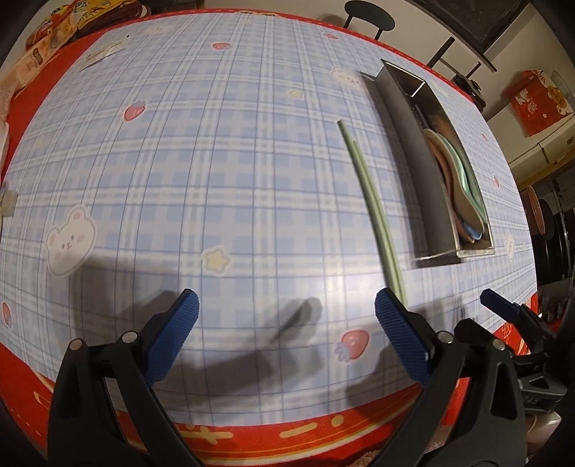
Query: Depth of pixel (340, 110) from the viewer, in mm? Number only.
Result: 218
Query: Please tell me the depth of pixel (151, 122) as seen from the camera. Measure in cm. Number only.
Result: 16.1
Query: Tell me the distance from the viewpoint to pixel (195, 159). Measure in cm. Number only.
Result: 16.0
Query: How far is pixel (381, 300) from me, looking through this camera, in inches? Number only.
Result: 4.1
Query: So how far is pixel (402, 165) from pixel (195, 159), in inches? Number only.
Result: 8.2
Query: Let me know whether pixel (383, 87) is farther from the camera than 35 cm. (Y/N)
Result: N.
